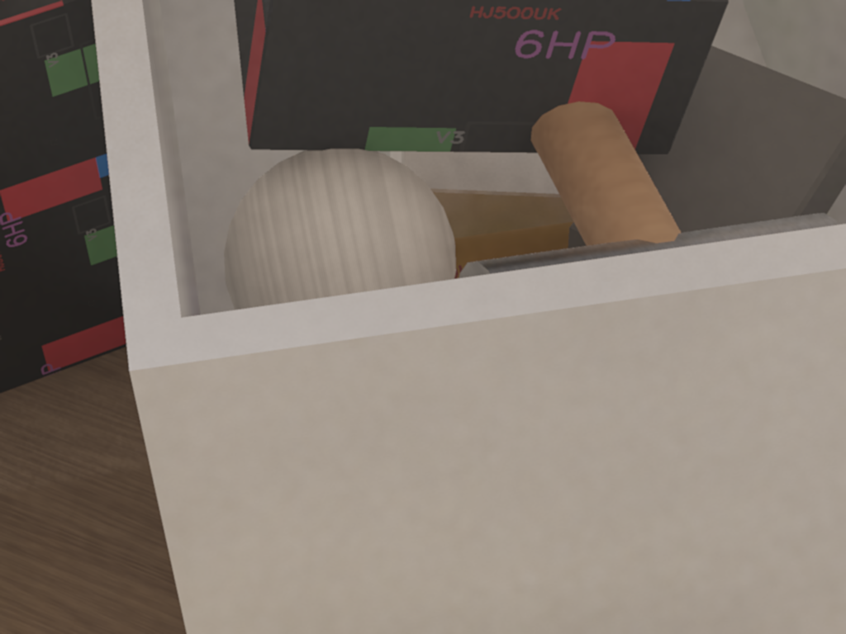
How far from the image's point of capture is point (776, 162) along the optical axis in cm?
62.1

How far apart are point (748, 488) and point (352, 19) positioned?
164mm

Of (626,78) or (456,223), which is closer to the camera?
(626,78)

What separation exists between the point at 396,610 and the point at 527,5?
0.17 metres

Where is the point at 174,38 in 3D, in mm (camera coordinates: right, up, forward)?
(-100, 112, 838)

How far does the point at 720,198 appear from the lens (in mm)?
613

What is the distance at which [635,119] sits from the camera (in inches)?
23.44

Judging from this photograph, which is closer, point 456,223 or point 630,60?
point 630,60

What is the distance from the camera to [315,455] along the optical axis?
1.674 feet

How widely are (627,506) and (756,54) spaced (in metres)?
0.32

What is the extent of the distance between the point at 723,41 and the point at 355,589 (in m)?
0.35

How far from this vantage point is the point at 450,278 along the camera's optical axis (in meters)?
0.59

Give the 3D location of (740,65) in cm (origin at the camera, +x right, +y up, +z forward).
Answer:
(9.9, 7.8, 64.6)

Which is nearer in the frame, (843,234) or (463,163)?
(843,234)

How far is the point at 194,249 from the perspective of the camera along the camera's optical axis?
77.1 cm

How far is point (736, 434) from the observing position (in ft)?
1.76

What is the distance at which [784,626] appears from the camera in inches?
24.65
